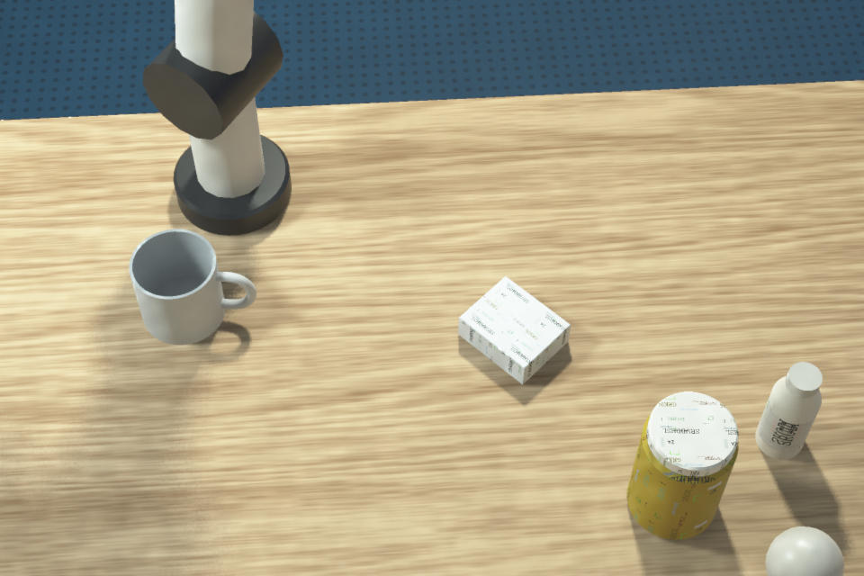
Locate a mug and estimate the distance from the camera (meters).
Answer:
[179,274], 1.458 meters

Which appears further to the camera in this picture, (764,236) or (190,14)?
(764,236)

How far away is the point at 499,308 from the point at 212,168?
32.2cm

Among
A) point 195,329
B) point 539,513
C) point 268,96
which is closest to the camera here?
point 539,513

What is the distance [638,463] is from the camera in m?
1.25

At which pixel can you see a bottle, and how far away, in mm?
[790, 412], 1284 mm

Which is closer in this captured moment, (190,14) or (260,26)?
(190,14)

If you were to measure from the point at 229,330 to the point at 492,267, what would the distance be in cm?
27.7

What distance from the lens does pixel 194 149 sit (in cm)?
144.3

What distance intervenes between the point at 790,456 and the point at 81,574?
0.66 metres

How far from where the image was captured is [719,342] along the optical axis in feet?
4.67

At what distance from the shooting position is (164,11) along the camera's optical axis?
258.2 centimetres

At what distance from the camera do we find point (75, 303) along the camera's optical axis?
144.6cm

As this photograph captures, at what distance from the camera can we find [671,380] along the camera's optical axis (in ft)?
4.59

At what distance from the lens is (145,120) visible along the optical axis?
5.212 ft

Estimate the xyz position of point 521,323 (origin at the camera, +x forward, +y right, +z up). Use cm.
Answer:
(139.9, 8.8, -3.5)

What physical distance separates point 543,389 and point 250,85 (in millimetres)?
405

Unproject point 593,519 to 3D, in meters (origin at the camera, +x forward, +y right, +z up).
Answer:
(1.313, 0.148, -0.213)

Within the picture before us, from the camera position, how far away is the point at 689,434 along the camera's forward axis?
1.21 metres
